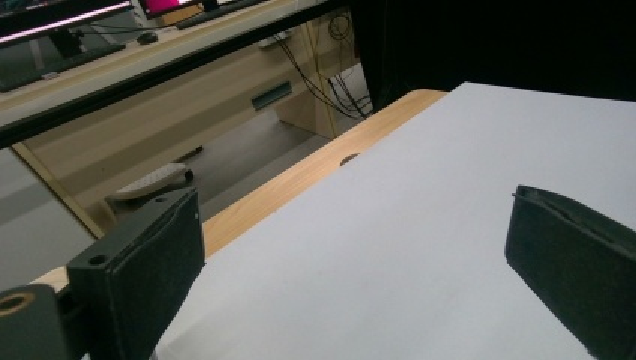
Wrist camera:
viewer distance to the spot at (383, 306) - 0.263 m
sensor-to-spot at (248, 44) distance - 1.019 m
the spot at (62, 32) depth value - 1.358 m
